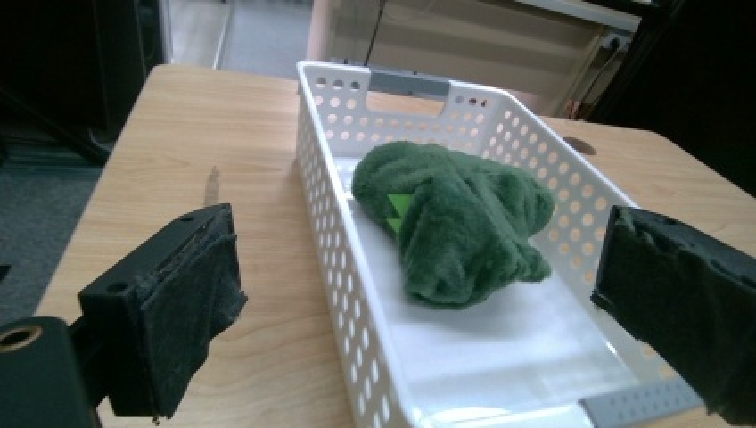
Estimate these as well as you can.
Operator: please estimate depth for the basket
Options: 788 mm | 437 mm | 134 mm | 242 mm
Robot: 242 mm
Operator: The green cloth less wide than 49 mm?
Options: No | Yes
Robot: No
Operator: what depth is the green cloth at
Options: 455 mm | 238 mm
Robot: 238 mm
